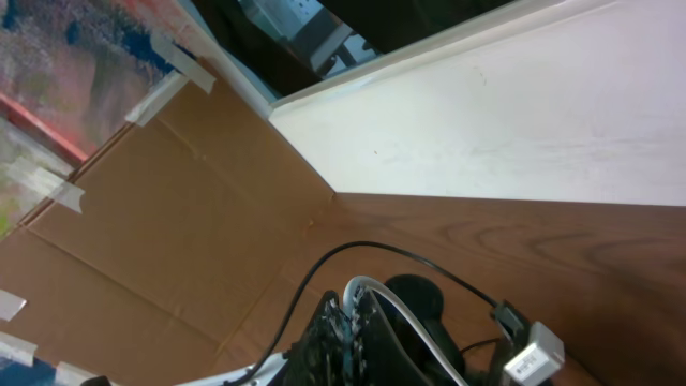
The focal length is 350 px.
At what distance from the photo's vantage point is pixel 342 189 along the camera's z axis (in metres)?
1.197

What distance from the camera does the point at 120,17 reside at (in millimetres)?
858

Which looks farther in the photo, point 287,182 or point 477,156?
point 287,182

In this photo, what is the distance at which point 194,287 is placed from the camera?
989 mm

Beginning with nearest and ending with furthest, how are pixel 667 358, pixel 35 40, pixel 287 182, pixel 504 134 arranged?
pixel 667 358 < pixel 504 134 < pixel 35 40 < pixel 287 182

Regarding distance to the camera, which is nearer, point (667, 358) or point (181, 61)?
point (667, 358)

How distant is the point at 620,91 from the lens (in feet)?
1.480

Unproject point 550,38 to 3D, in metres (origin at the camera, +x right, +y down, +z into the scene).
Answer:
(0.274, -0.199, 0.448)

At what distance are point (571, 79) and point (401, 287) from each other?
0.384m

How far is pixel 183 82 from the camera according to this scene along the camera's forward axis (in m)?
0.950

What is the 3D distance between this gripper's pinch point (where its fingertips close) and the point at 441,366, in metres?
0.258

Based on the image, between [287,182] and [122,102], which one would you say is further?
[287,182]

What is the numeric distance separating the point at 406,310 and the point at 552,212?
0.503 m

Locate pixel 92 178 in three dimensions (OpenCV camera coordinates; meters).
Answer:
(-0.607, -0.031, 0.848)

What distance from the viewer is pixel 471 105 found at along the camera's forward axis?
23.91 inches

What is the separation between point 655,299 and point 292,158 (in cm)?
93.7

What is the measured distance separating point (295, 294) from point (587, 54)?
32.81 inches

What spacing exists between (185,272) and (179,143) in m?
0.362

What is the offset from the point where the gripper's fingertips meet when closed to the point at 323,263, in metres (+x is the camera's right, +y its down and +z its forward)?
(-0.047, 0.171, 0.902)

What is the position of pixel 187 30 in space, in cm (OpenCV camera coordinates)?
(-41.6, -43.9, 94.3)

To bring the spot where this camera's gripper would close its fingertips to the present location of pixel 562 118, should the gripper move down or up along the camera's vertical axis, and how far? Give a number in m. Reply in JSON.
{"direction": "up", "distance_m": 0.146}

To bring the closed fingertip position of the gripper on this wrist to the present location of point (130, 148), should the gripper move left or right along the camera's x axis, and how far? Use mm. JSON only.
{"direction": "left", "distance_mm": 537}

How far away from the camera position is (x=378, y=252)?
884 millimetres

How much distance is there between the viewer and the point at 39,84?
78.9 cm

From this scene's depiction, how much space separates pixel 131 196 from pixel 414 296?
839mm

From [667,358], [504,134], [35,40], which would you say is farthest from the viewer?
[35,40]

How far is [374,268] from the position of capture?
33.61 inches
